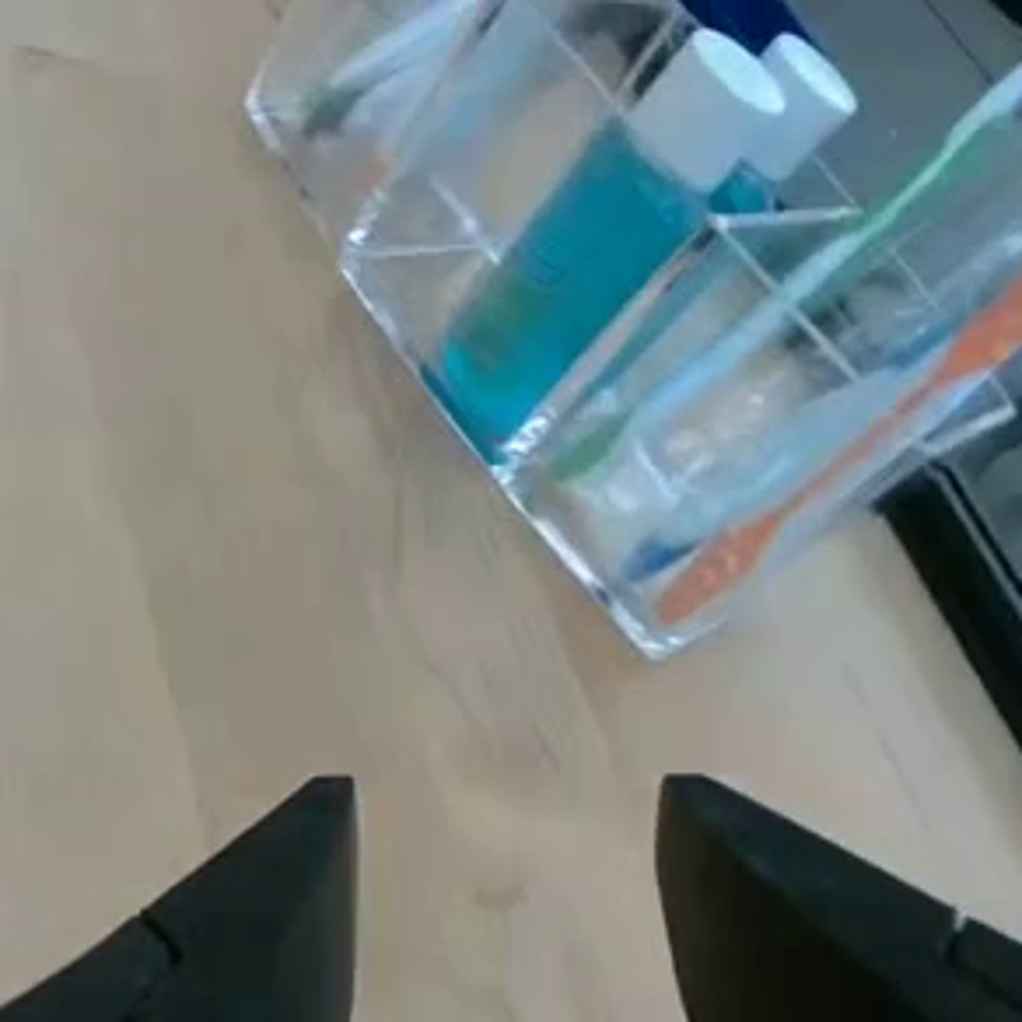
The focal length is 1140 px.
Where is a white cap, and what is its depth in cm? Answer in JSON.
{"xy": [698, 117], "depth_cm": 21.4}
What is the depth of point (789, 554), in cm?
24.5
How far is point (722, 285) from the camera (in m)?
0.223
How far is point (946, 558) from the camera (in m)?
0.347
